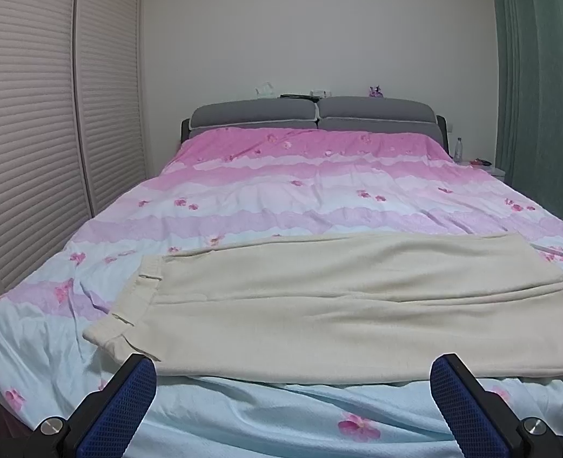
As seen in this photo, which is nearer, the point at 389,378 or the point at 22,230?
the point at 389,378

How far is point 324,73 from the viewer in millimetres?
2395

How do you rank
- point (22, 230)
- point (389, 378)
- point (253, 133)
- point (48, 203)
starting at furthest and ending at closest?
point (253, 133), point (48, 203), point (22, 230), point (389, 378)

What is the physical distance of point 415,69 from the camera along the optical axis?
2314 mm

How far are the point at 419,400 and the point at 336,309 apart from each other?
23.1cm

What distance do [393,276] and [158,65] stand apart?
2.61m

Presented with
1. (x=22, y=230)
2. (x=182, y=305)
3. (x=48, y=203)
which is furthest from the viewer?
(x=48, y=203)

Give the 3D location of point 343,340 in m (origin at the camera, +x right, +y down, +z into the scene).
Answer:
(0.094, 0.169, 0.481)

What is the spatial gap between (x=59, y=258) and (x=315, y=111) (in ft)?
6.43

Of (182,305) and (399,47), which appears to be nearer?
(182,305)

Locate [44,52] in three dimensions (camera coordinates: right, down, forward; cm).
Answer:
(-123.0, -95.6, 122.1)

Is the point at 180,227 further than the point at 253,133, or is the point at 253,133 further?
the point at 253,133

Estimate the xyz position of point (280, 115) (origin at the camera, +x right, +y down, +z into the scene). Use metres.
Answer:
(-0.013, -0.796, 2.235)

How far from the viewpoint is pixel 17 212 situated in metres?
1.14

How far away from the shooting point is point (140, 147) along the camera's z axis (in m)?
2.52

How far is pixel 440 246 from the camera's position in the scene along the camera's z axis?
2.376 feet

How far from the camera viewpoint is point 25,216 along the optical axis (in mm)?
1203

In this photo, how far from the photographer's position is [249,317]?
541 millimetres

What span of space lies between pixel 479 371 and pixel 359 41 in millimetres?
2579

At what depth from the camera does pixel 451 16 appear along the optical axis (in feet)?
6.85

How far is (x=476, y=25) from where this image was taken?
2068mm

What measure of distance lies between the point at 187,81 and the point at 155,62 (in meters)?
0.35

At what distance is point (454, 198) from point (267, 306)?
804mm
